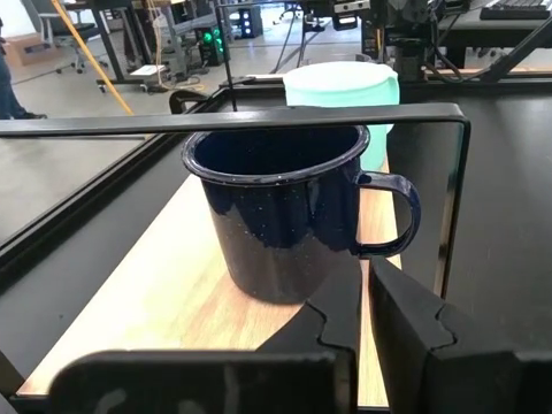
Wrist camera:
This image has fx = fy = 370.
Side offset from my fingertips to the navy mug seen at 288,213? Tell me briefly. Probably 3 cm to the left.
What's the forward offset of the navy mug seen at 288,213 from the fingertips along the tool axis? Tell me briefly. Roughly 9 cm ahead of the tips.
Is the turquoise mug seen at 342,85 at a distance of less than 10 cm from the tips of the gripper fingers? No
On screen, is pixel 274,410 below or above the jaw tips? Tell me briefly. In the picture, pixel 274,410 is below the jaw tips.
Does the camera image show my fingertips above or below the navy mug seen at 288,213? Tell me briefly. In the camera image, the fingertips are below the navy mug seen at 288,213.
